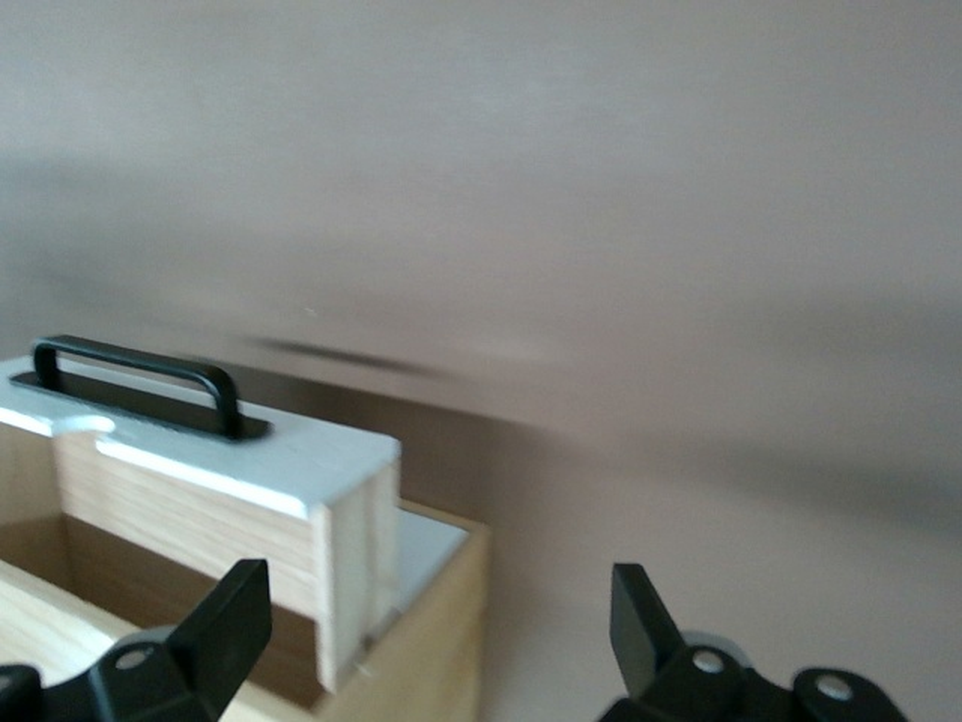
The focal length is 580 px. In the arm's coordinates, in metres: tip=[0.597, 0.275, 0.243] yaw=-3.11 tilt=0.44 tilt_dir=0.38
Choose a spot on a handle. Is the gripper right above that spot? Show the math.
Handle: pixel (215, 379)
Where the gripper would land: (615, 365)
Gap right in the image ≈ -0.168 m
Gap up in the image ≈ 0.018 m (as if seen from straight overhead; perspective puts the point's pixel below the landing spot)
Image right, in the arm's axes = (cos(yaw), sin(yaw)) = (cos(-3.11), sin(-3.11)) = (-1.000, -0.032)
Image up, in the arm's axes = (-sin(yaw), cos(yaw)) = (0.032, -1.000)
Move = gap right × image right + gap up × image up = -0.168 × (-1.000, -0.032) + 0.018 × (0.032, -1.000) = (0.169, -0.013) m
Goal = tip + move = (0.597, 0.275) + (0.169, -0.013) = (0.766, 0.262) m
Length of the move = √(0.169² + (-0.013)²) = 0.169 m
Lined up (within 0.02 m)? 0.169 ≥ 0.02, so no
